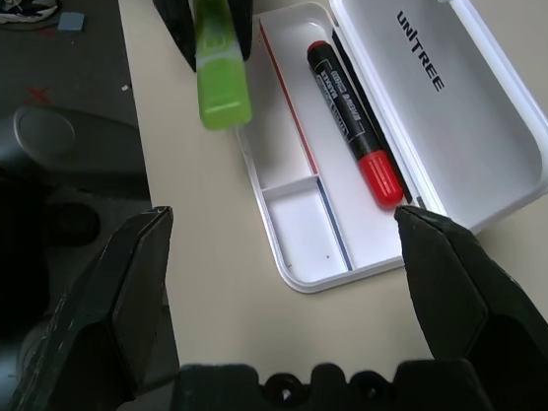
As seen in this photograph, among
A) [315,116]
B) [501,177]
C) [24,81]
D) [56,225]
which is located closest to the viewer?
[501,177]

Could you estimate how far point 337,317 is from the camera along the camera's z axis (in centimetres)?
21.8

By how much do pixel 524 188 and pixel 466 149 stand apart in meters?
0.040

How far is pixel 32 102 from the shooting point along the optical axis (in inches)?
45.06

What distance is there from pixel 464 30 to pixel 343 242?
4.70 inches

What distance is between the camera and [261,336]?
0.215 metres

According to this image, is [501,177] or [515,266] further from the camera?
[515,266]

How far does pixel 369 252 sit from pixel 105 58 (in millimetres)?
1234

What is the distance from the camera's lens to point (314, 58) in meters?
0.264

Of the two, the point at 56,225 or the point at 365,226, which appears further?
the point at 56,225

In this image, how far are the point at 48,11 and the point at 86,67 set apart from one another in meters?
0.244

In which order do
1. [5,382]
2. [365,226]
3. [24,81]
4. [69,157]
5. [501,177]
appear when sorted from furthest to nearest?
[24,81] → [69,157] → [5,382] → [365,226] → [501,177]

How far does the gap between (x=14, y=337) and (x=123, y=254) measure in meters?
0.316

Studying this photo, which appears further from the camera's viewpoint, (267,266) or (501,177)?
(267,266)

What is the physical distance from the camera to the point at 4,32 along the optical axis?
124.1cm

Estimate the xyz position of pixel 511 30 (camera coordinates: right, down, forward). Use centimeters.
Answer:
(16.9, -12.5, 28.2)

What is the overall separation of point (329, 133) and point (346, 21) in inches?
3.30

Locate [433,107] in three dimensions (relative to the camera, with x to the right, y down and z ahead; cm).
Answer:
(8.4, -5.2, 20.9)

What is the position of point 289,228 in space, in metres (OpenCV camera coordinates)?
(0.009, 0.013, 0.236)

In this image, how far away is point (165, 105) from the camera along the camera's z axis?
0.269 m

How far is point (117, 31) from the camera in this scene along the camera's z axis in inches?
48.56

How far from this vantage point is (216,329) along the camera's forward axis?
21.7 centimetres

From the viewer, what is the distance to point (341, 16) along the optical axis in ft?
0.894
